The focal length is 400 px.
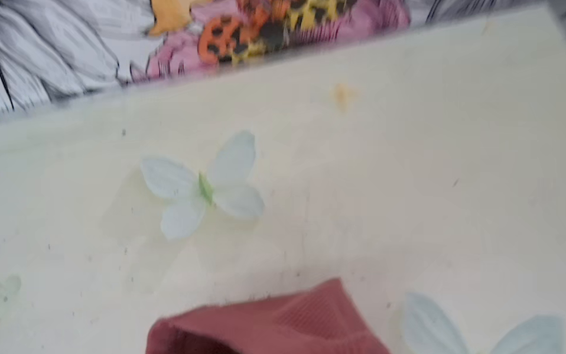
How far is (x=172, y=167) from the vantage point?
1.145ft

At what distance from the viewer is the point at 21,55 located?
0.369 meters

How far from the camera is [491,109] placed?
1.204 feet

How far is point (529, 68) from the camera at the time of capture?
0.387m

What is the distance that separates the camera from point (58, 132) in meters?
0.373

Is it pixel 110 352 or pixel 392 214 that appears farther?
pixel 392 214

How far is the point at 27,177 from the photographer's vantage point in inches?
13.74

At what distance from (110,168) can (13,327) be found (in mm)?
147

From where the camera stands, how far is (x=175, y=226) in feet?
1.053

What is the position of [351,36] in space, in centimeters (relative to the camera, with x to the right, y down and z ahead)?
(6.6, -12.8, 44.3)

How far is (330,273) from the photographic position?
0.298 metres

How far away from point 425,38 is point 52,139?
0.361 meters

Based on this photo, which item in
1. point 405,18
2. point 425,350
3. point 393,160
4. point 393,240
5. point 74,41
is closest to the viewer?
point 425,350

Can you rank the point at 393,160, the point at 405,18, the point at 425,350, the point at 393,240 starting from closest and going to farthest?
the point at 425,350
the point at 393,240
the point at 393,160
the point at 405,18

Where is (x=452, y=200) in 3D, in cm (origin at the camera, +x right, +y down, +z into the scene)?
(13.0, 2.1, 32.6)

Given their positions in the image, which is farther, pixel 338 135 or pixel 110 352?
pixel 338 135

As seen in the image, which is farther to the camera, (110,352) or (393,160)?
(393,160)

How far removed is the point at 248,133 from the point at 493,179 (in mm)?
201

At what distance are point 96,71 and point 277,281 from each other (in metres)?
0.274

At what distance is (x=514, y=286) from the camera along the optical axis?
0.292 m

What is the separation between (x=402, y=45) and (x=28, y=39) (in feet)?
1.119

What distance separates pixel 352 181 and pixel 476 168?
97mm

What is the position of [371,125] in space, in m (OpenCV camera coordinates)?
(0.073, -0.037, 0.363)
